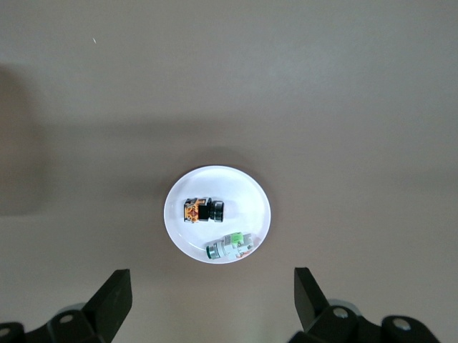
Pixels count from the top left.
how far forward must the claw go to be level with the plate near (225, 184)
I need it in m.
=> 0.313 meters
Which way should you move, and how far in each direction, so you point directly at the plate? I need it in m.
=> 0.004 meters to the right / 0.004 meters up
